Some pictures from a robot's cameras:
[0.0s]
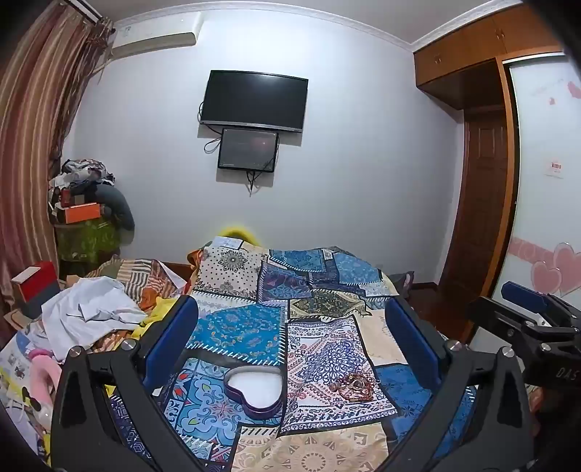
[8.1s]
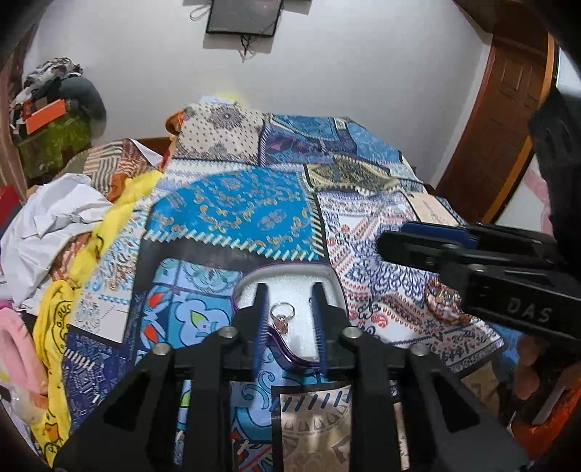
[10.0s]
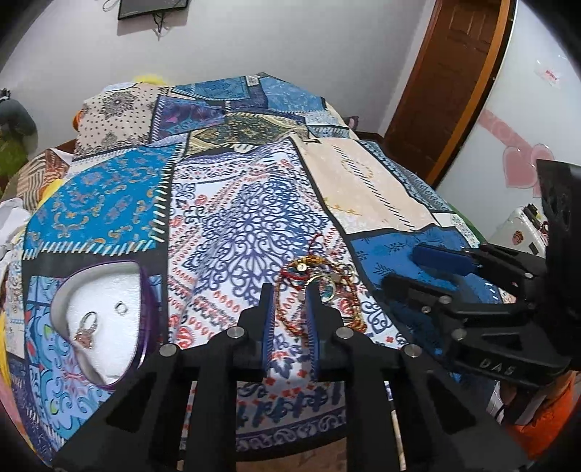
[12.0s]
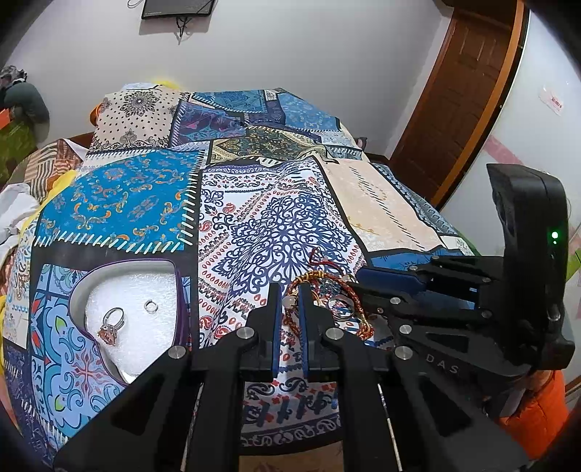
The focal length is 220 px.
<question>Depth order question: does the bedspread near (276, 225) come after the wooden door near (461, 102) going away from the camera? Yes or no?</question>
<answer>No</answer>
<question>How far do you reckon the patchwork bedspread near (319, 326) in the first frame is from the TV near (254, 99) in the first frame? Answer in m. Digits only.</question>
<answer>1.48</answer>
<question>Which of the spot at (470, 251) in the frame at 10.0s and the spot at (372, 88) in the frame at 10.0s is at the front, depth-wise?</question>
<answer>spot at (470, 251) in the frame at 10.0s</answer>
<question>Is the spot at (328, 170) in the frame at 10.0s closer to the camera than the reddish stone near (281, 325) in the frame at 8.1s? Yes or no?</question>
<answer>No</answer>
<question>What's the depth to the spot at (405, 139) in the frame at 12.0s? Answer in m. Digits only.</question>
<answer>1.84</answer>
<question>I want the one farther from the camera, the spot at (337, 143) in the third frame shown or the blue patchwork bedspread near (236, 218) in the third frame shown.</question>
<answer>spot at (337, 143) in the third frame shown</answer>
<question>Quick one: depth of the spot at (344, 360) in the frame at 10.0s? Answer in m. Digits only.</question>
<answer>0.07</answer>
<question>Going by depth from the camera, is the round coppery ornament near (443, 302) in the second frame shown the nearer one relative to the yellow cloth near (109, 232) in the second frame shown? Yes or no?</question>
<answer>Yes</answer>
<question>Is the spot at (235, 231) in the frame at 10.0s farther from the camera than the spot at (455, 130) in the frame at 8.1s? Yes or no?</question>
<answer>No</answer>
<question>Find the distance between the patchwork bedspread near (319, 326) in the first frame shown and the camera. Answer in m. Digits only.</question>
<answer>0.50</answer>
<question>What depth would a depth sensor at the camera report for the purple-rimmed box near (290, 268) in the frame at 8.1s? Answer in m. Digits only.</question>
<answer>0.21</answer>
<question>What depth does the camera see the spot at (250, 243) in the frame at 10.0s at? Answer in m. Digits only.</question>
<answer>0.16</answer>
